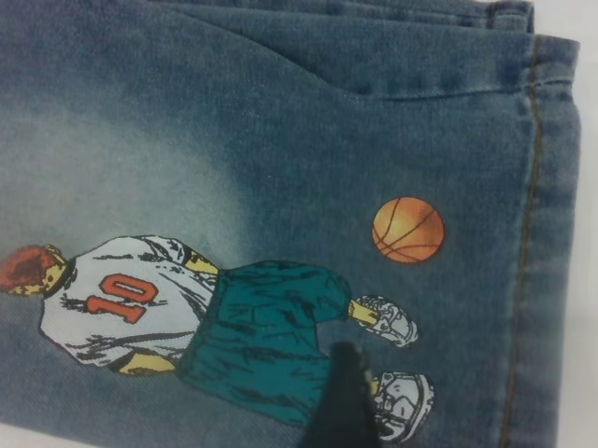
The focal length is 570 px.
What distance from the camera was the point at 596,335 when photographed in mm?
203

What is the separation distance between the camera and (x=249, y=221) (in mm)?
213

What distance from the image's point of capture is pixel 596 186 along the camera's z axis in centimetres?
21.7
